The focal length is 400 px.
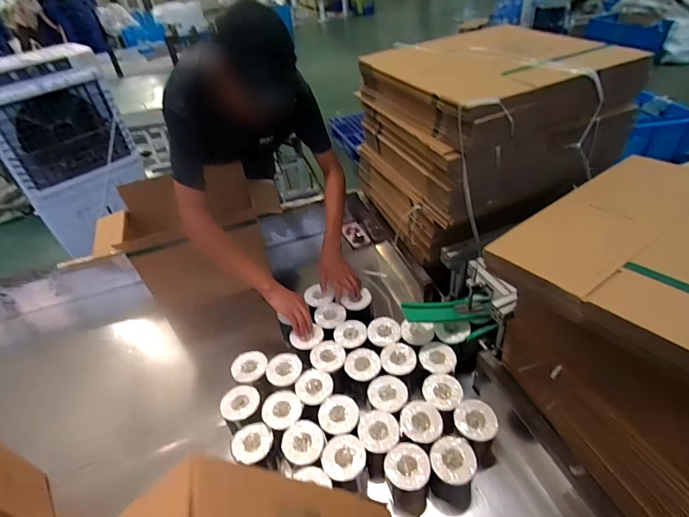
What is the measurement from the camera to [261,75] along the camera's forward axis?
3.023 feet

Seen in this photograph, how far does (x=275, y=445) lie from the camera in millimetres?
915

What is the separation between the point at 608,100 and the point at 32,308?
6.116 feet

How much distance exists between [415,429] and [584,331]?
41.2 cm

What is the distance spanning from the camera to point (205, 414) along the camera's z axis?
1188 mm

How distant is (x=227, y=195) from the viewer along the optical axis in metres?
1.124

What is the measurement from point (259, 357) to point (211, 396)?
0.279m

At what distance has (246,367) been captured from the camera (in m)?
1.055

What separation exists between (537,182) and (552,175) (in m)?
0.040

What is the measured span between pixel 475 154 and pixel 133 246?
3.113 ft

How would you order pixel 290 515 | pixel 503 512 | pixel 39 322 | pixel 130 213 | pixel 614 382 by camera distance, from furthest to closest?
pixel 39 322 > pixel 130 213 > pixel 503 512 > pixel 614 382 > pixel 290 515

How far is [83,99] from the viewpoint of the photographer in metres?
2.182

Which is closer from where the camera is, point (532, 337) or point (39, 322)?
point (532, 337)

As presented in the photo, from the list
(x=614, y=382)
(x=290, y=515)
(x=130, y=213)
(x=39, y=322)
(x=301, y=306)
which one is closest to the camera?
(x=290, y=515)

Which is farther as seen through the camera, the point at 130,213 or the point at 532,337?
the point at 130,213

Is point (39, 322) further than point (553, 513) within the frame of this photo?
Yes

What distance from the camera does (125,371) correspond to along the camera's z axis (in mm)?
1261

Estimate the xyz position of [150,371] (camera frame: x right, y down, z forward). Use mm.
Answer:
(-601, 349, 1233)

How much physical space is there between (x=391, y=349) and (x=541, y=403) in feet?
1.195

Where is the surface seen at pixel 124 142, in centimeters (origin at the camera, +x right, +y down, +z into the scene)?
(-131.3, -69.1, 237.7)

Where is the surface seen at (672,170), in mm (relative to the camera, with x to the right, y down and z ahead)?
(641, -171, 776)

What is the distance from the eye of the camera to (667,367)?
571 millimetres

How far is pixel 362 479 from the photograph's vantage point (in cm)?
87.9
